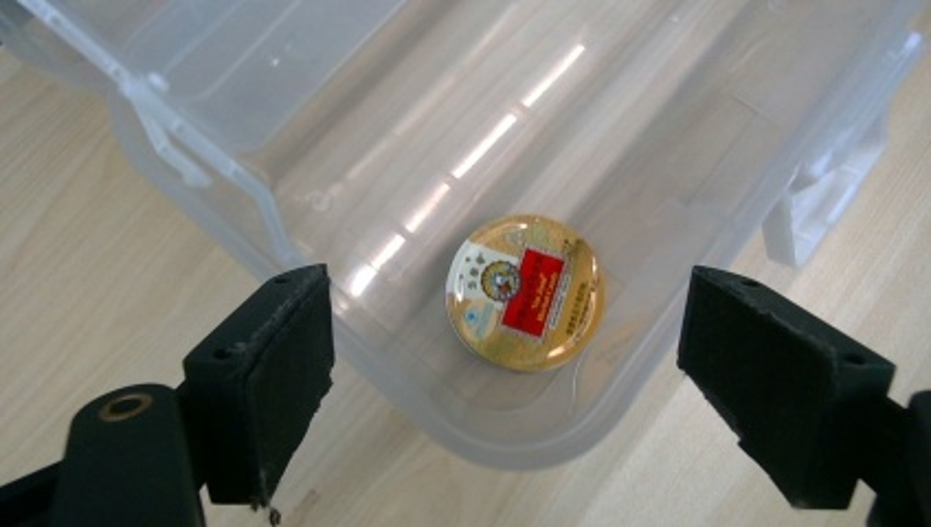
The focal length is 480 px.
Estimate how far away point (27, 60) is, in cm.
27.1
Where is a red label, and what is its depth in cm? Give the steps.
Position in the image: (525, 293)
Edge pixels: (520, 330), (546, 253)
Span in the image = √((546 - 520)² + (330 - 253)²) = 81 px
Actual span ≈ 3.6 cm
Distance = focal length × actual span / span in the image = 480 × 3.6 / 81 = 21.3 cm
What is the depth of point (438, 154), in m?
0.251
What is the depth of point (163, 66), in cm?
26.8
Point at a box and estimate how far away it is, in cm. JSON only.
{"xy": [275, 132], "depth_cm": 25.7}
